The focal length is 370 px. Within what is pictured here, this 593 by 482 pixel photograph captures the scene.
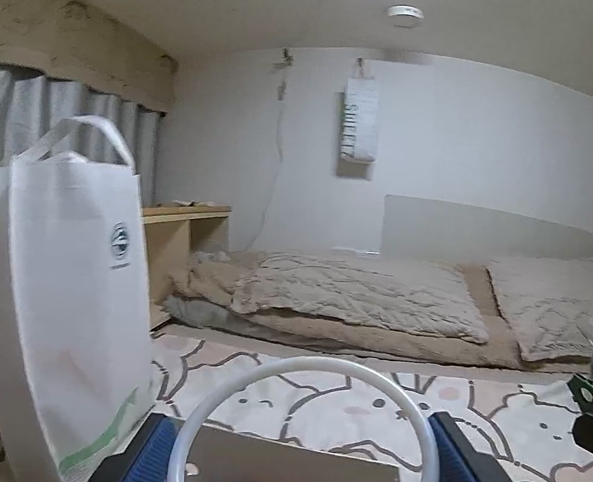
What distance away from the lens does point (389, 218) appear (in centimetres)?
128.2

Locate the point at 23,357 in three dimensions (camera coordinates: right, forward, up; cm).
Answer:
(-26.2, 26.9, -9.6)

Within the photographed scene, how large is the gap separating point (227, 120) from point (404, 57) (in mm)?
698

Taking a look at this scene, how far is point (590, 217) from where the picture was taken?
1138 mm

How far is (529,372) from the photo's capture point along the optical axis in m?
0.79

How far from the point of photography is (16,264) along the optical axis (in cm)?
27.2

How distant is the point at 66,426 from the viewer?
1.001ft

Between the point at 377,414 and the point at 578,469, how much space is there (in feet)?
1.27

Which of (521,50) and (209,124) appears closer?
(521,50)

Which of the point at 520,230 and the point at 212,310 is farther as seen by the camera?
the point at 520,230

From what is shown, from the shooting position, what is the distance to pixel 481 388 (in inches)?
26.62

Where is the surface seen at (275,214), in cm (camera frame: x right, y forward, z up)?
(-7.6, 135.7, 9.8)

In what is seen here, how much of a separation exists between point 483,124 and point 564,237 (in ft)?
1.73

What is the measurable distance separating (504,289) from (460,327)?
0.29 metres

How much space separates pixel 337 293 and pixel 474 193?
0.69 metres

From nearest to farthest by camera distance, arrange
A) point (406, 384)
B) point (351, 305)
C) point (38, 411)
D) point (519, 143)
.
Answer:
point (38, 411) < point (406, 384) < point (351, 305) < point (519, 143)

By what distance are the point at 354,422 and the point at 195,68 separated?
1387mm

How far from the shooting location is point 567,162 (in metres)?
1.14

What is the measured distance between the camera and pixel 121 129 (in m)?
1.12

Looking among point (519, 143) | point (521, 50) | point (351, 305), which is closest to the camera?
point (351, 305)

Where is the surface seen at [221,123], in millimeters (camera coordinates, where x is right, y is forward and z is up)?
(-280, 1360, 461)

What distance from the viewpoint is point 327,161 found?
1.31m

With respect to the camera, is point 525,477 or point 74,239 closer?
point 74,239
